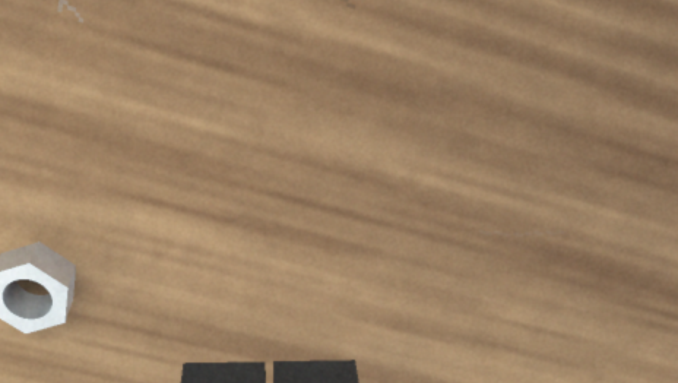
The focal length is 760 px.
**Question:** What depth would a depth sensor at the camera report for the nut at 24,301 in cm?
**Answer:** 12.6 cm

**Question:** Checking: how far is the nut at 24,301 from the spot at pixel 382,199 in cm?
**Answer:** 6.4 cm

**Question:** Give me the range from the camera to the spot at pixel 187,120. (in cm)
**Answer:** 11.6 cm

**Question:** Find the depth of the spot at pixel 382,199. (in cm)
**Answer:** 12.6 cm

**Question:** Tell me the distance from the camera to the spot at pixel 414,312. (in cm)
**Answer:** 13.7 cm

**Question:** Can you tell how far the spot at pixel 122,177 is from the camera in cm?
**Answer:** 11.9 cm

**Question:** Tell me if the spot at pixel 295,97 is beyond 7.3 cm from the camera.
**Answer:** Yes

